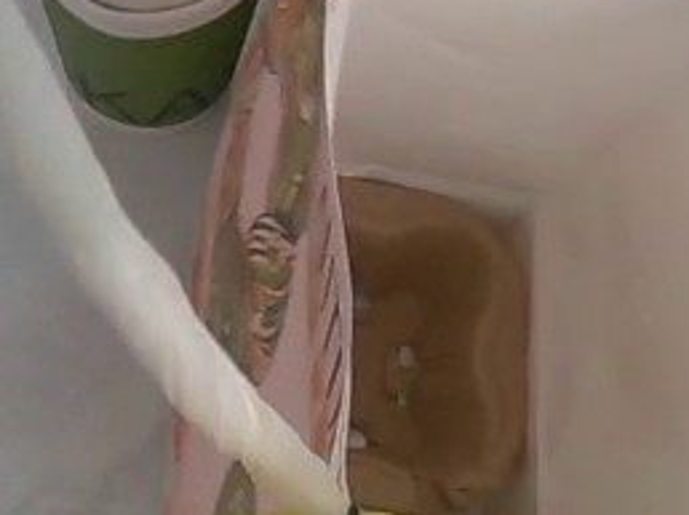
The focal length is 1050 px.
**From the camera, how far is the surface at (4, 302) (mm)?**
approx. 368 millimeters

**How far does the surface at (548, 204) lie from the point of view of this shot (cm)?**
approx. 31.6 centimeters

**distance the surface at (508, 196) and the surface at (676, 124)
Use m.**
approx. 0.076 meters

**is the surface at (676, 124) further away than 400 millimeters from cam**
no

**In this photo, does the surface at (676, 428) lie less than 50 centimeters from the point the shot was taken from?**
yes

